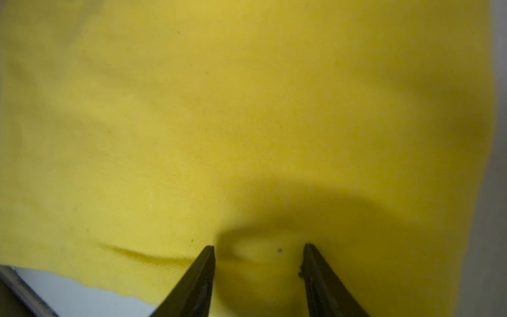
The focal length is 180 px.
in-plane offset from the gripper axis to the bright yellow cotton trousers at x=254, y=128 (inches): left 0.1, then up 2.2
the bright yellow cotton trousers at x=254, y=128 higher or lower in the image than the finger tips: higher
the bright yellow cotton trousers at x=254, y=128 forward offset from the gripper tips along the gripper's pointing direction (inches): 1.4
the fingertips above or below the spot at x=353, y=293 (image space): above
